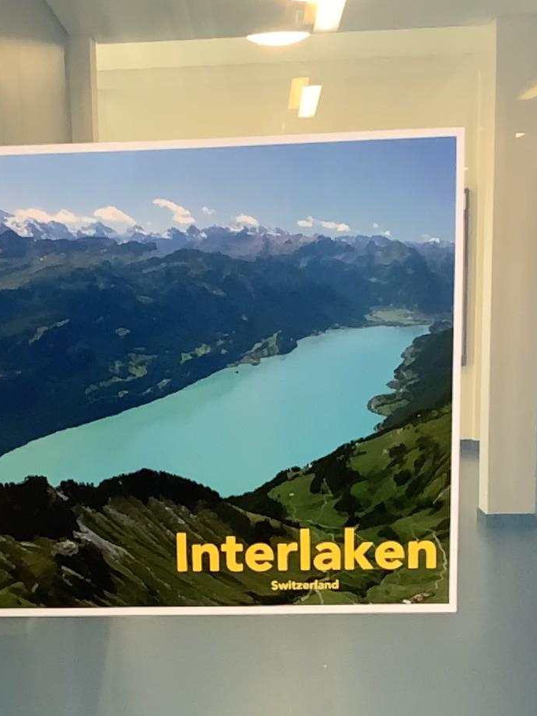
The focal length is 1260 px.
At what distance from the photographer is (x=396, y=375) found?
79 centimetres

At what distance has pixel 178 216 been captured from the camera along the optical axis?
0.79 m

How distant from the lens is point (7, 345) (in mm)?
788

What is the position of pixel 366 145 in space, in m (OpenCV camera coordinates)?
(0.06, -0.13, 0.79)

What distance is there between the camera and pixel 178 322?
79 centimetres

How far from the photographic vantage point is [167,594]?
797mm

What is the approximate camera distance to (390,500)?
2.63 feet

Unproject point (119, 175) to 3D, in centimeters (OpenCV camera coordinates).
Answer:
(-9, -11, 79)

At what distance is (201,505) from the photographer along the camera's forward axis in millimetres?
799

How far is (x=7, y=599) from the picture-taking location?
2.63 ft

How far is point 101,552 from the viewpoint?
80cm
